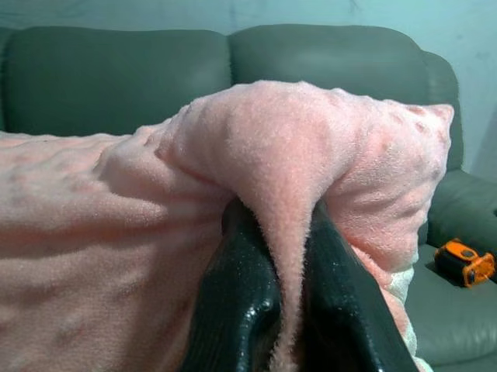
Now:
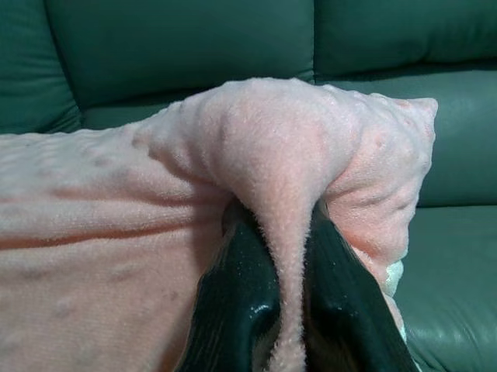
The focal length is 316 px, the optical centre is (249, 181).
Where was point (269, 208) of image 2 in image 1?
moved
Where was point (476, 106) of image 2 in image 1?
hidden
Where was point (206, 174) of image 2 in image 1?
moved
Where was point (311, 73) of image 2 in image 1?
hidden
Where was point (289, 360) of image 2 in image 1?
moved
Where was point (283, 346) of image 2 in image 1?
moved
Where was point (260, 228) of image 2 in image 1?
on the gripper
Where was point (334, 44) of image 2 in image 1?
hidden
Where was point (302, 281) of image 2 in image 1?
on the gripper
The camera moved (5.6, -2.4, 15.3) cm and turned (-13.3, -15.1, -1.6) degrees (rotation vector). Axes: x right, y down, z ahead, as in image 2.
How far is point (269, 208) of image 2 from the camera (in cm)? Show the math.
Match in image 1: it moved, so can't triangulate
Depth by eye: about 6.8 cm
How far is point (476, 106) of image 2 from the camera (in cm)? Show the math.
Match in image 1: hidden, so can't triangulate
Depth by eye: about 57.5 cm
